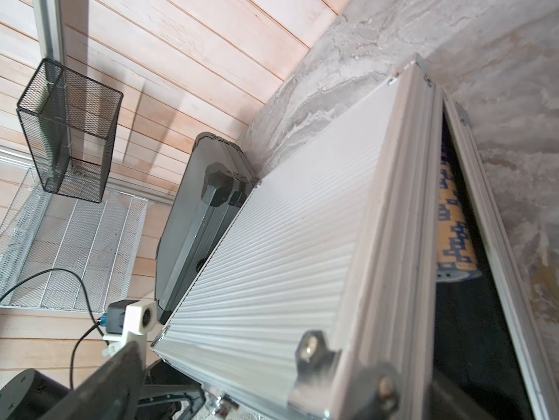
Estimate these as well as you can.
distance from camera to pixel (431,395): 73 mm
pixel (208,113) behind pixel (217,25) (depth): 167 mm
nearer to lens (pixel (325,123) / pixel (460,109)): Pixel (460,109)
